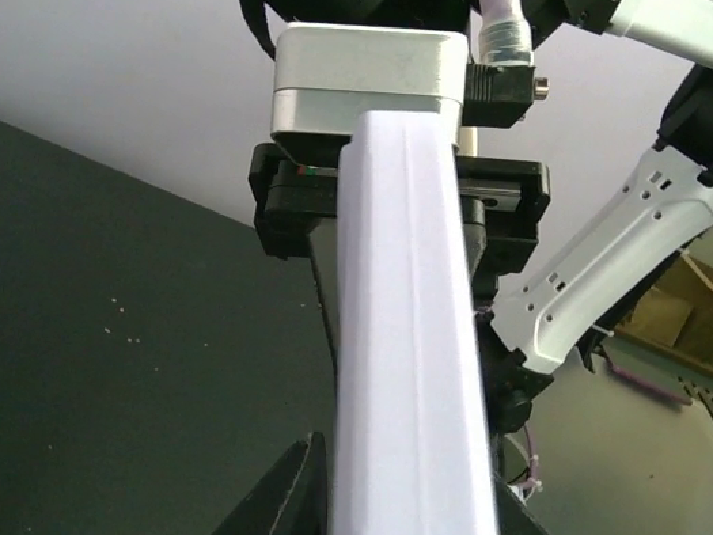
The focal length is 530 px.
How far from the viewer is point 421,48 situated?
11.4 centimetres

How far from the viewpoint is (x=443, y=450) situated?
0.059 metres

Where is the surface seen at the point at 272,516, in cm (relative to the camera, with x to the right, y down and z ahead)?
(-1.1, 3.2, 6.7)

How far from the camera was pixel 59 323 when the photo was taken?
0.466m

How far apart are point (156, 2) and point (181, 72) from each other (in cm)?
8.1

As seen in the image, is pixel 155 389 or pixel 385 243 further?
pixel 155 389

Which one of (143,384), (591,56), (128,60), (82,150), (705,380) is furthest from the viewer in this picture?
(705,380)

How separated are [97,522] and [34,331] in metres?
0.178

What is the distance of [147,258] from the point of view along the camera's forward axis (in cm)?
57.8

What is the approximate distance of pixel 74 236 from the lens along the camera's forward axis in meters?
0.558

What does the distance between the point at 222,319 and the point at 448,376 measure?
1.668ft

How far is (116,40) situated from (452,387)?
29.23 inches

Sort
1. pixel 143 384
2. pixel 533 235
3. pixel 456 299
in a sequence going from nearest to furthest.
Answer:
pixel 456 299
pixel 533 235
pixel 143 384

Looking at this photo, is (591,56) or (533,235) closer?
(533,235)

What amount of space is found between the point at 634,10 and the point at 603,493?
0.517 m

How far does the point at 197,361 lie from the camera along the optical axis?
49.5 centimetres

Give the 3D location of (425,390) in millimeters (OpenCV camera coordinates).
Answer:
(8, 15, 64)

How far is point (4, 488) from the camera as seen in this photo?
1.137ft

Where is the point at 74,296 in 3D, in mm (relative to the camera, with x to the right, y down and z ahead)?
(-259, 27, 496)

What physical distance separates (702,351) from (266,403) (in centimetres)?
322.1

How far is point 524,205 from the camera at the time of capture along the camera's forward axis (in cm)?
18.1

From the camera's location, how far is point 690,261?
105.20 inches

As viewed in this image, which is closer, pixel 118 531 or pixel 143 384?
pixel 118 531
